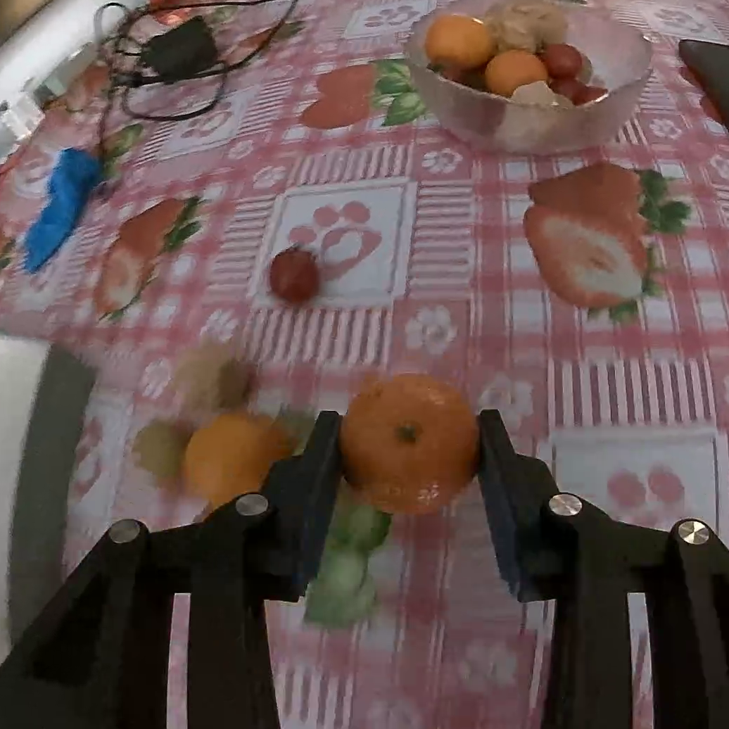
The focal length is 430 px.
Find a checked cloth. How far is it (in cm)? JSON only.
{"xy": [650, 392], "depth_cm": 13.8}
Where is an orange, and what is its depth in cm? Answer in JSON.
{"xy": [408, 440], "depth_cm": 10.3}
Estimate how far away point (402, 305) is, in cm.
17.5
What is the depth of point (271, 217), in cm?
21.3
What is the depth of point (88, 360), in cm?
19.6
